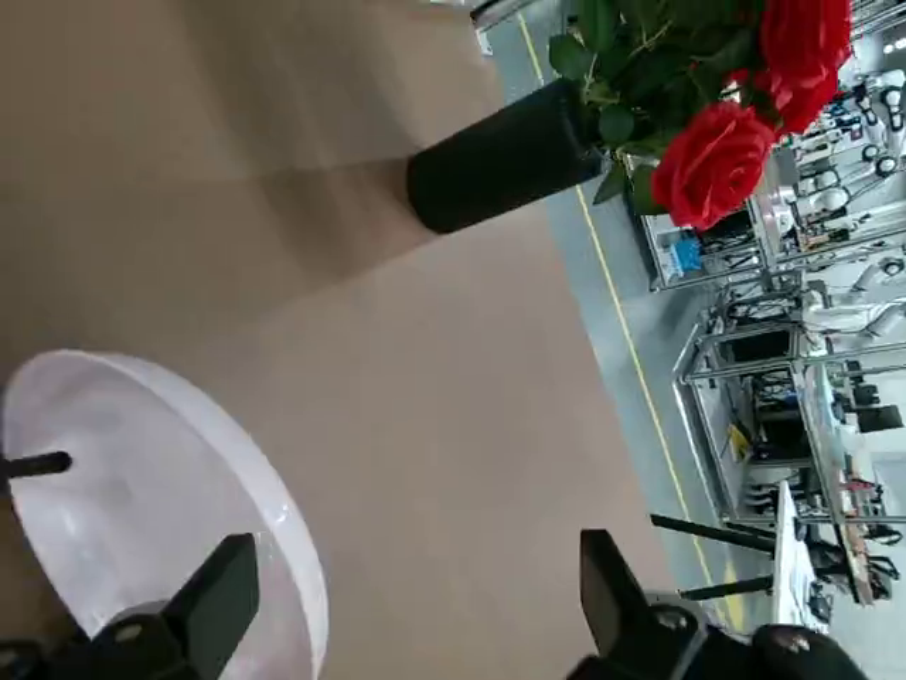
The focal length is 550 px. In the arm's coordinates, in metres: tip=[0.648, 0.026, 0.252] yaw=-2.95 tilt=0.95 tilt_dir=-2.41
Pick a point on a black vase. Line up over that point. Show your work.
Black vase: pixel (503, 157)
Spot straight below the gripper: (202, 530)
Gap right in the image: about 0.244 m
Gap up in the image: about 0.327 m
Image right, in the arm's axes = (cos(yaw), sin(yaw)) = (cos(-2.95), sin(-2.95)) = (-0.982, -0.190)
Image up, in the arm's axes = (-sin(yaw), cos(yaw)) = (0.190, -0.982)
Move = gap right * image right + gap up * image up = 0.244 * (-0.982, -0.190) + 0.327 * (0.190, -0.982) = (-0.177, -0.367) m
New position = tip + move = (0.648, 0.026) + (-0.177, -0.367) = (0.471, -0.341) m
Length of the move = sqrt((-0.177)^2 + (-0.367)^2) = 0.407 m
Lined up to begin with (within 0.02 m)? 0.407 >= 0.02, so no
